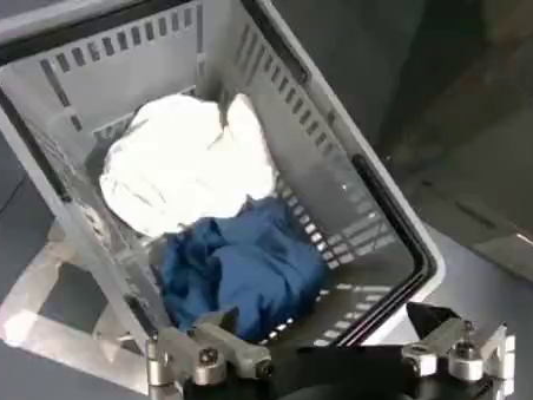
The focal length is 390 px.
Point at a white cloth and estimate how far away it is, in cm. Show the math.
Location: (185, 159)
Endpoints: (101, 184), (263, 138)
Apparent span = sqrt((263 - 101)**2 + (184 - 138)**2) = 168 px
True span ~ 21.3 cm
Distance from the camera = focal length * true span / apparent span = 390 * 21.3 / 168 = 49.4 cm
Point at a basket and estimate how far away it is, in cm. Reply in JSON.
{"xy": [405, 237], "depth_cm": 43.8}
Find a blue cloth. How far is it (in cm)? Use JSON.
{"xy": [244, 266], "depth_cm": 46.2}
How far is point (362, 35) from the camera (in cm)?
76.8
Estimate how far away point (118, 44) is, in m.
0.43
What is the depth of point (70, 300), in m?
0.51
